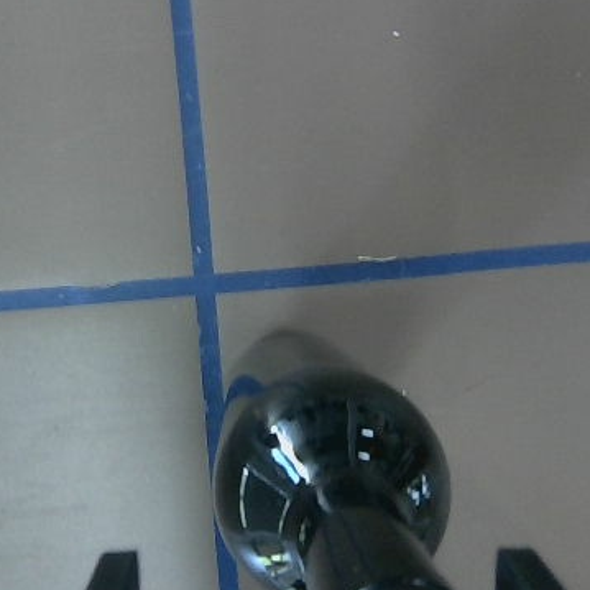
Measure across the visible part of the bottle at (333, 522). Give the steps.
Real span ≈ 7.0 cm
Edge pixels: (226, 543), (449, 501)
Apparent span = √((449 - 226)² + (543 - 501)²) = 227 px
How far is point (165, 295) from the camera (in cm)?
37.5
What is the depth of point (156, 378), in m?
0.378
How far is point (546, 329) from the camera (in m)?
0.382
